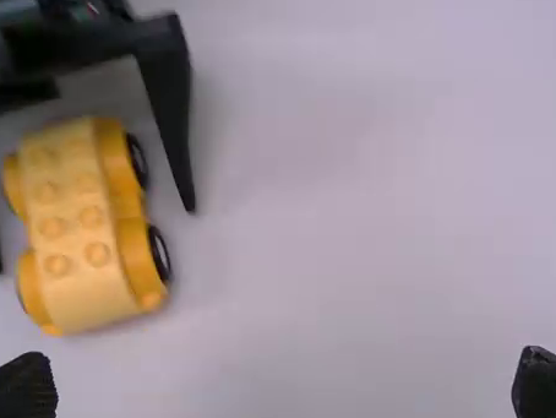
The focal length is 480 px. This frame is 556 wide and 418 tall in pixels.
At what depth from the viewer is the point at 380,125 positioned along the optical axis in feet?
0.838

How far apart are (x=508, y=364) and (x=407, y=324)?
0.049 m

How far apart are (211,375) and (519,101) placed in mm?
216

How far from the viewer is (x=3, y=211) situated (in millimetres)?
238

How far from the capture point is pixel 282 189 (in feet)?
0.799

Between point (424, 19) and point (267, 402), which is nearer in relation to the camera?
point (267, 402)

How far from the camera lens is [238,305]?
22.6cm

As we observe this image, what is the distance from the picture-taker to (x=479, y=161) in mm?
250

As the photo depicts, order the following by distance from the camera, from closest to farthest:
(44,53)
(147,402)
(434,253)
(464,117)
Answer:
(44,53), (147,402), (434,253), (464,117)

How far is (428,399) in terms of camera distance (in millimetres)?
215

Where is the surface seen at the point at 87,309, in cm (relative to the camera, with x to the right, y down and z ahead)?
(-7.7, 4.1, 19.4)

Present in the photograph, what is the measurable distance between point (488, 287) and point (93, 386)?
0.618 feet

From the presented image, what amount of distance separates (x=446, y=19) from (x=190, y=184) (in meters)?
0.180

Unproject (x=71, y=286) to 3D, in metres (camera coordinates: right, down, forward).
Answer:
(-0.081, 0.030, 0.189)

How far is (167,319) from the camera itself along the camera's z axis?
22.3 centimetres

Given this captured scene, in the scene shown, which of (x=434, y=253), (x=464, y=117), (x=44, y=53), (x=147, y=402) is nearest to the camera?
(x=44, y=53)

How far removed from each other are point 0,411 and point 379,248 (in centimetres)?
18.4

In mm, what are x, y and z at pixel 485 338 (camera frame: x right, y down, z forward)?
(97, 60, 223)

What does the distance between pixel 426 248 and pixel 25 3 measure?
19.4 centimetres

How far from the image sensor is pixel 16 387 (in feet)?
0.272

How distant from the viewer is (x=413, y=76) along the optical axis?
0.265 metres

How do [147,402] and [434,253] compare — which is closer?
[147,402]

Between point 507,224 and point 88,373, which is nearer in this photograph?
point 88,373
